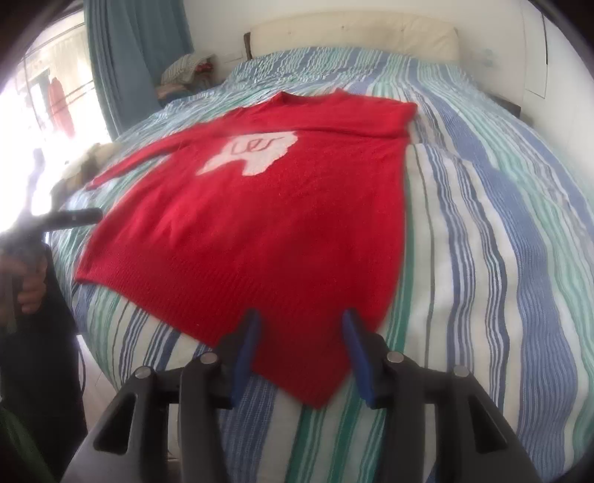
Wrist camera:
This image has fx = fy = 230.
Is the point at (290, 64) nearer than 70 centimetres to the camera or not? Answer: nope
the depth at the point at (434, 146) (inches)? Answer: It's 9 inches away.
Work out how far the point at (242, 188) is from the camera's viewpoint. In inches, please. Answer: The point at (242, 188) sits about 8 inches away.
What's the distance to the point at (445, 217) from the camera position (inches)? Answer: Depth: 6 inches.
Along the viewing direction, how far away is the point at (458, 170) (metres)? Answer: Roughly 0.18 metres from the viewpoint.
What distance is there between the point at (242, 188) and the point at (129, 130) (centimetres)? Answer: About 121 centimetres apart.
